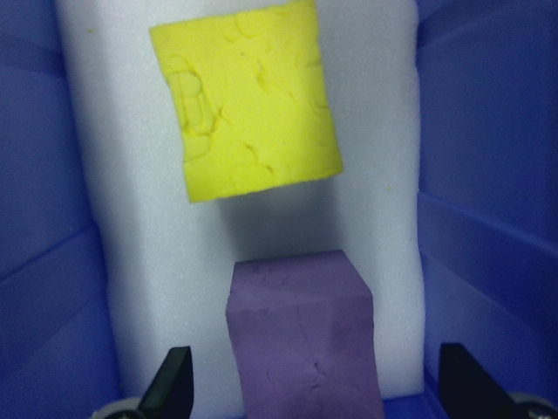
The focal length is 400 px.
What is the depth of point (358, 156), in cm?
20.6
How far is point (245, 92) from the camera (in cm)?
14.2
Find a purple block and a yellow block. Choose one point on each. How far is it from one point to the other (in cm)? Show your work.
Purple block: at (301, 335), depth ≈ 16.1 cm
Yellow block: at (254, 108), depth ≈ 14.3 cm
Offset across the image ≈ 8.8 cm
Depth offset = 16.1 - 14.3 = 1.8 cm
Straight-line distance = sqrt(offset across the image^2 + depth offset^2) = sqrt(8.8^2 + 1.8^2) = 9.0 cm
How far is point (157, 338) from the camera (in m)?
0.22
